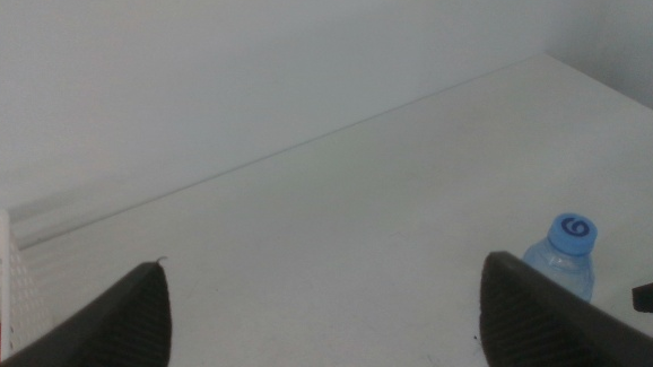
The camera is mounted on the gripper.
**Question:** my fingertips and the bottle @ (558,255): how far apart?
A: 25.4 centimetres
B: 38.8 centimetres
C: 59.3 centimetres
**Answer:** B

